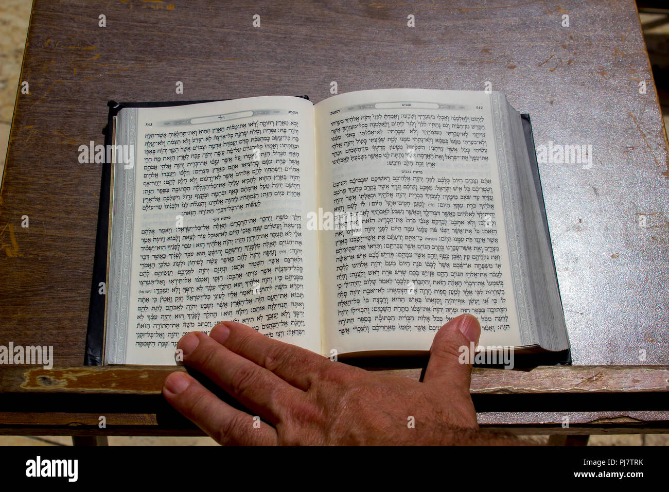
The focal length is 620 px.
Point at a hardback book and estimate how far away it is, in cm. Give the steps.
Pixel: (323, 226)
Edges: (99, 226), (547, 226)
Span in pixels = 547 - 99 = 448 px
True span ≈ 28.5 cm
Depth = focal length · true span / span in pixels = 620 · 28.5 / 448 = 39.4 cm
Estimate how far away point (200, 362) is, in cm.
36.9
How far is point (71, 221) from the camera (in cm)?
42.0
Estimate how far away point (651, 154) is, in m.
0.447
